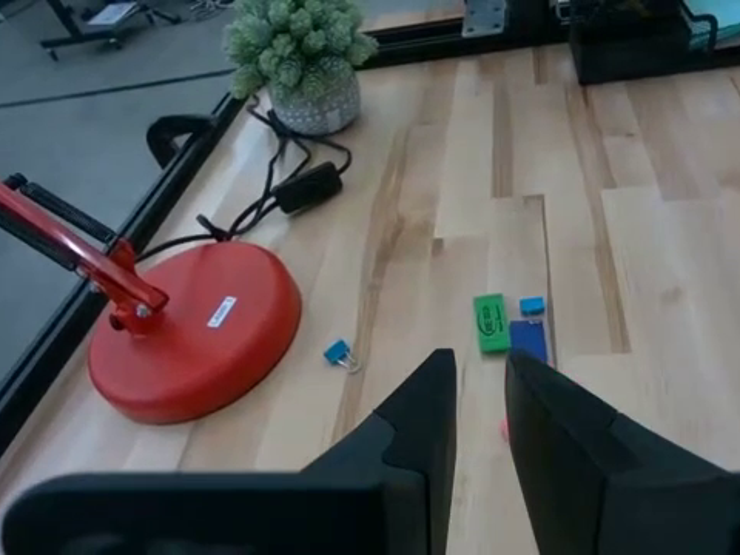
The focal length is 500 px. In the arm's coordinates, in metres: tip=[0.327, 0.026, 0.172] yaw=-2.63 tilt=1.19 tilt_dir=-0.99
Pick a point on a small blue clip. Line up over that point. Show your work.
Small blue clip: pixel (339, 355)
Spot straight below the gripper: below the picture
Error right in the picture: about -0.100 m
Error up in the picture: about 0.141 m
Picture right, in the arm's axes = (cos(yaw), sin(yaw)) = (cos(-2.63), sin(-2.63)) = (-0.872, -0.490)
Picture up, in the arm's axes = (-sin(yaw), cos(yaw)) = (0.490, -0.872)
Move = error right * picture right + error up * picture up = -0.100 * (-0.872, -0.490) + 0.141 * (0.490, -0.872) = (0.156, -0.074) m
Goal = tip + move = (0.327, 0.026) + (0.156, -0.074) = (0.483, -0.048) m
Distance to move = sqrt(0.156^2 + (-0.074)^2) = 0.173 m
Lined up already (within 0.02 m)? 0.173 >= 0.02, so no
